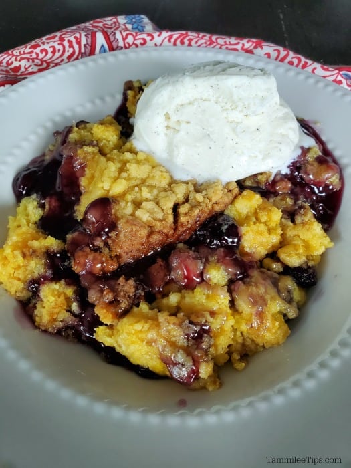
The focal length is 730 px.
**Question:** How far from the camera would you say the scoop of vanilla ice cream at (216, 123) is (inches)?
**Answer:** 10.2

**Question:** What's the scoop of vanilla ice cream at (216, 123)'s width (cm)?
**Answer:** 5.8

